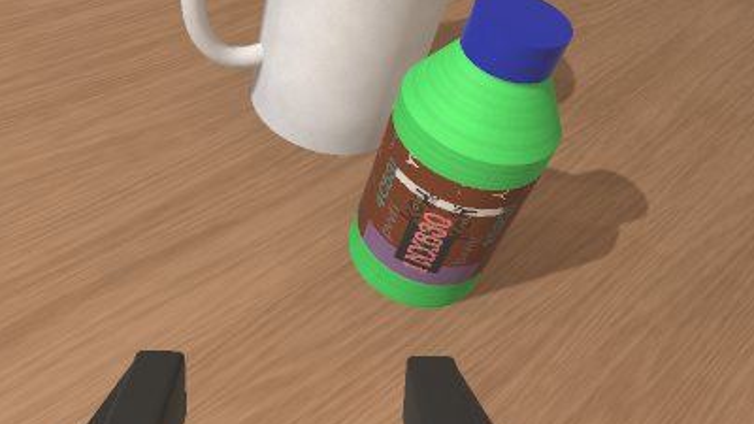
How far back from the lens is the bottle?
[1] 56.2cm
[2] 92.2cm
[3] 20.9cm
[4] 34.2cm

[3] 20.9cm

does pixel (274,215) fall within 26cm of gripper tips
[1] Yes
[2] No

[1] Yes

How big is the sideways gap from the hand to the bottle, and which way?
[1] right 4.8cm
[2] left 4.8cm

[1] right 4.8cm

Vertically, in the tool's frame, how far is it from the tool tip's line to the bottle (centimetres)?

Up 1.5cm.

